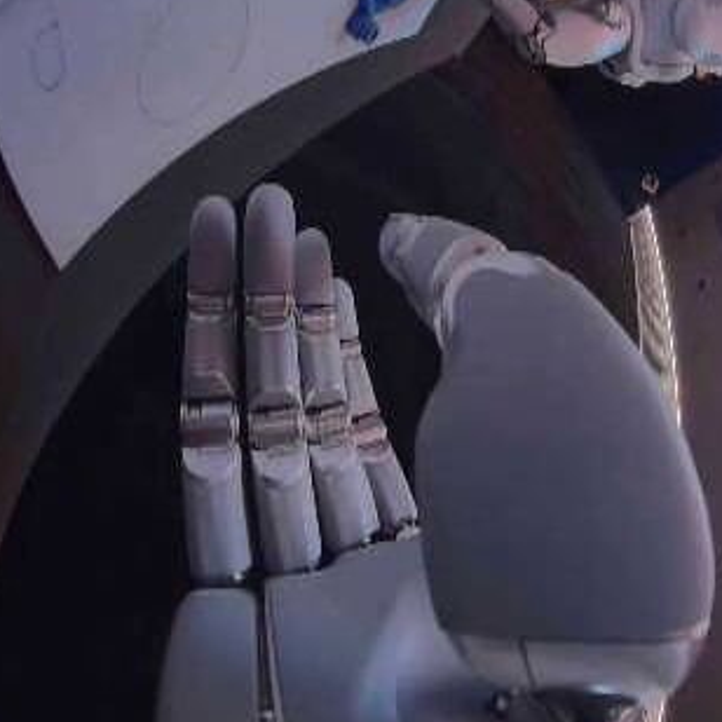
<question>In this photo, does pixel 303,66 lie less than 8 centimeters from the point the shot was taken from? Answer yes or no.</question>
<answer>No.</answer>
<question>From where the camera stands, is pixel 331,8 or pixel 310,64 closer?</question>
<answer>Pixel 331,8.</answer>
<question>is pixel 200,50 behind pixel 329,24 depth-wise
Answer yes or no.</question>
<answer>No.</answer>
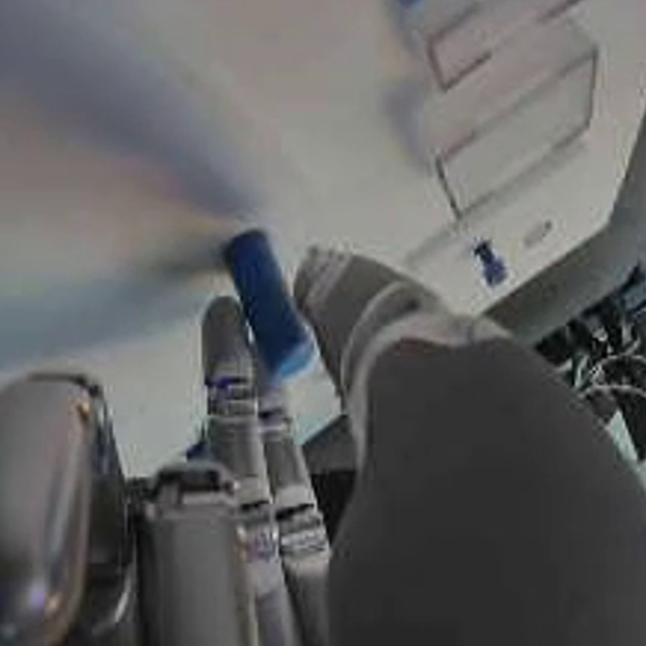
<question>In this photo, does pixel 167,128 lie less than 20 centimeters from the point the shot was taken from? Answer yes or no.</question>
<answer>Yes.</answer>
<question>From where the camera stands, is pixel 259,300 or pixel 173,434 closer?</question>
<answer>Pixel 259,300.</answer>
<question>is pixel 84,274 behind pixel 51,155 depth-wise
Answer yes or no.</question>
<answer>Yes.</answer>
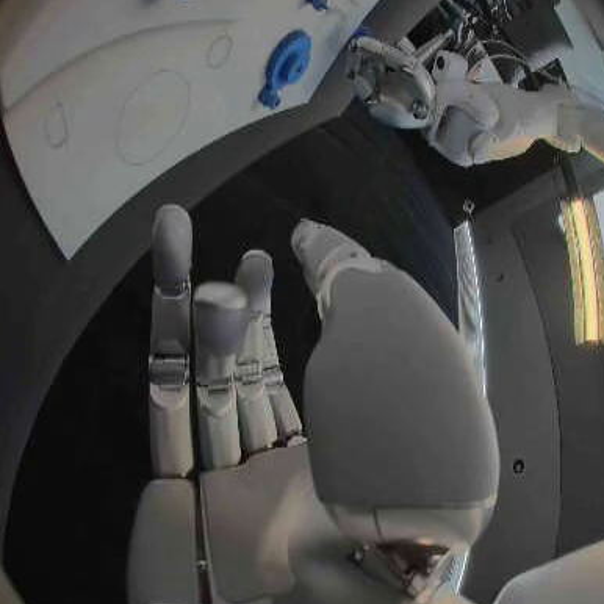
<question>In this photo, does pixel 213,110 lie less than 30 centimeters from the point the shot was taken from? Answer yes or no.</question>
<answer>Yes.</answer>
<question>From where the camera stands, is pixel 294,93 or pixel 180,108 closer?</question>
<answer>Pixel 180,108.</answer>
<question>is pixel 193,149 behind pixel 201,102 depth-wise
Answer yes or no.</question>
<answer>Yes.</answer>
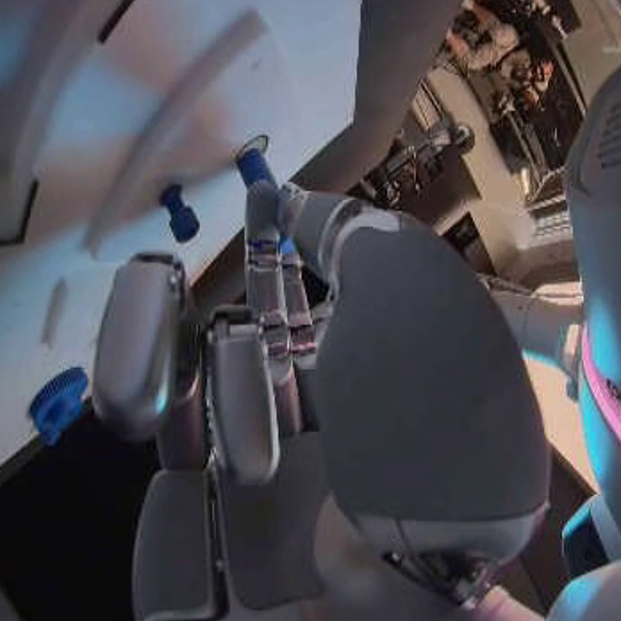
<question>In this photo, does pixel 332,90 lie less than 7 centimeters from the point the shot was taken from? Answer yes or no.</question>
<answer>No.</answer>
<question>From where the camera stands, is pixel 414,188 or pixel 145,191 closer?</question>
<answer>Pixel 145,191.</answer>
<question>is pixel 215,232 behind pixel 414,161 depth-wise
Answer yes or no.</question>
<answer>No.</answer>
